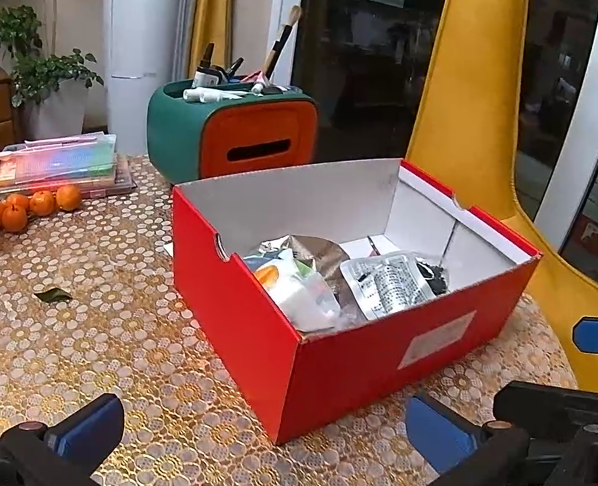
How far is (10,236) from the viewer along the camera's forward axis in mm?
463

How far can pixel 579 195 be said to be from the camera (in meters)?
0.920

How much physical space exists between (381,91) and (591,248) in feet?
4.326

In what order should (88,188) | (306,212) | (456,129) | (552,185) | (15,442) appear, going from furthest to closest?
(552,185) > (456,129) > (88,188) > (306,212) > (15,442)

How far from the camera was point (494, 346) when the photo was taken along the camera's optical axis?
421mm

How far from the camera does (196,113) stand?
0.476 meters

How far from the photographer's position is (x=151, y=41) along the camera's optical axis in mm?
1473

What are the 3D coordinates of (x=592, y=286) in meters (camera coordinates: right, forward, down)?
(0.508, 0.641, 0.059)

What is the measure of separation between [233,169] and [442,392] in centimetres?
34.5

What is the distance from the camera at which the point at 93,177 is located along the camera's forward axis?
1.787ft

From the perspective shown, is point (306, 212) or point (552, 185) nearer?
point (306, 212)

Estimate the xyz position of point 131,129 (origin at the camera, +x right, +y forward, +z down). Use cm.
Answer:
(-65.0, 163.4, -46.3)

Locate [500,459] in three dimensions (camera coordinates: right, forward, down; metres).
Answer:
(0.041, 0.075, 0.042)

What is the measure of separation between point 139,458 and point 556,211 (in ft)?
3.491

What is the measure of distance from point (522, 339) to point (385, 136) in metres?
1.942

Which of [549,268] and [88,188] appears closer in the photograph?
[88,188]

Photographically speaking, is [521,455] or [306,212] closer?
[521,455]

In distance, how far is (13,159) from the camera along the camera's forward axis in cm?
53.1

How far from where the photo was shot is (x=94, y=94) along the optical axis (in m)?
1.578

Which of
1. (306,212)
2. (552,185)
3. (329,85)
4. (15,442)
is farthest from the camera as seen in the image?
(329,85)

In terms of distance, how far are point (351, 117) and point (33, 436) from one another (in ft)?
7.040

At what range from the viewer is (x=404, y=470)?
291mm

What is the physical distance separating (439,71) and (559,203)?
1.962ft
